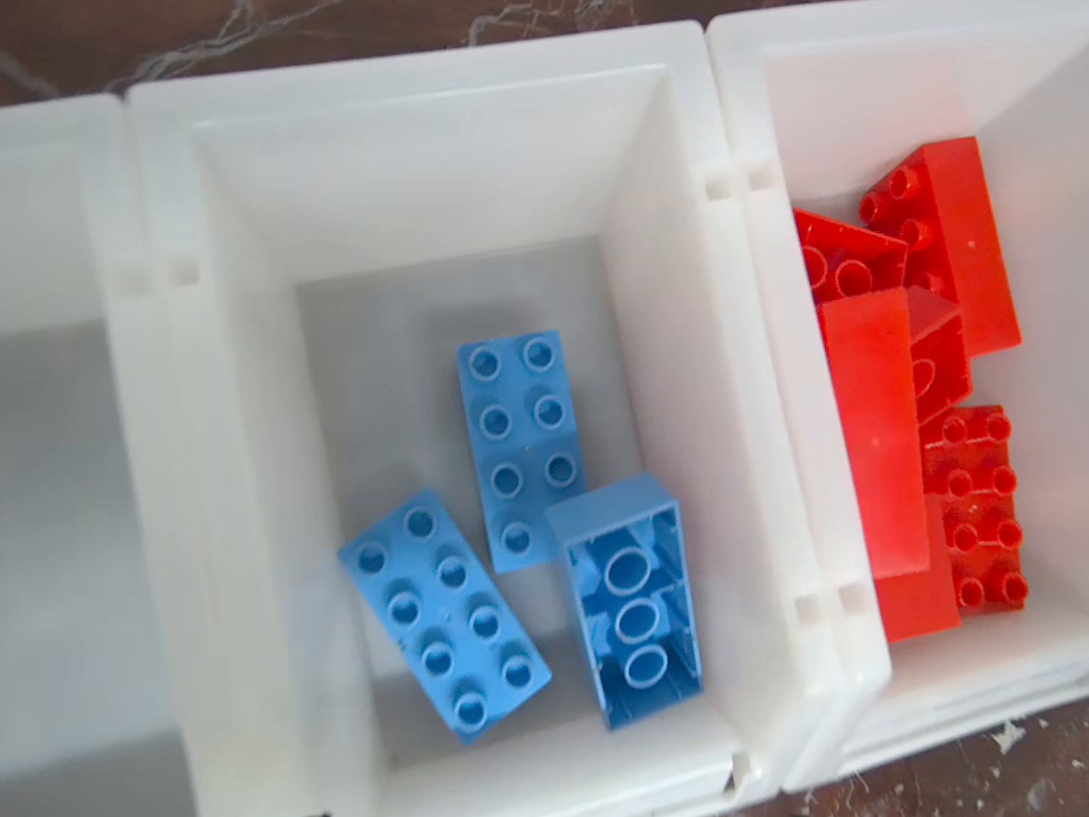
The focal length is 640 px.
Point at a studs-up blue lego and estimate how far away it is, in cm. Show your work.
Pixel: (412, 561)
Endpoints: (382, 519), (508, 712)
Apparent size = √((508 − 382)² + (712 − 519)²) = 230 px
Real size ≈ 6.2 cm
Depth = focal length × real size / apparent size = 640 × 6.2 / 230 = 17.3 cm
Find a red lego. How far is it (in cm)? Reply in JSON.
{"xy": [928, 204], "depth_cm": 19.9}
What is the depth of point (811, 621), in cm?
13.6
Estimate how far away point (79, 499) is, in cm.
18.8
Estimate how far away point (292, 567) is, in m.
0.137
